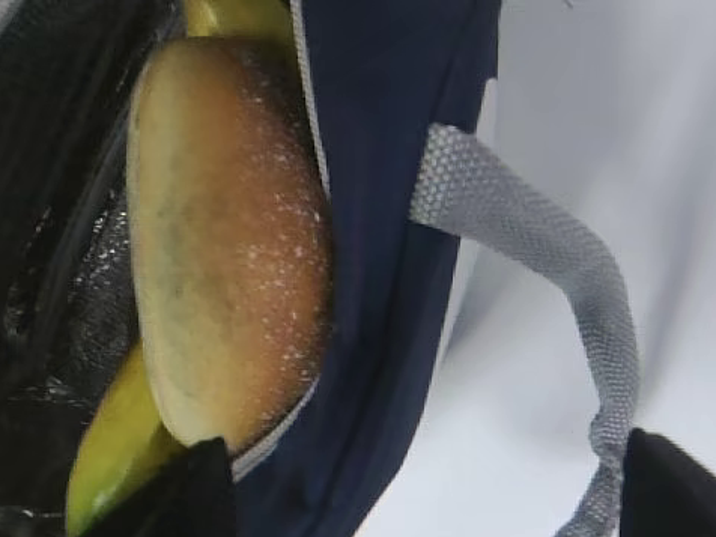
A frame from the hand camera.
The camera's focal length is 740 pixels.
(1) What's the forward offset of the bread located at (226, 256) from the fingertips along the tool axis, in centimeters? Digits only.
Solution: 6.0
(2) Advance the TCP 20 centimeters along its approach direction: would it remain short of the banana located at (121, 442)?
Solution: No.
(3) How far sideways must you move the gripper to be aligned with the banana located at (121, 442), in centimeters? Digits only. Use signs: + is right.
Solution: -8.7
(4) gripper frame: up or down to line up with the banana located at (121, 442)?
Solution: down
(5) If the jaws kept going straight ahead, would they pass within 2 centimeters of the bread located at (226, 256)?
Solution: No.
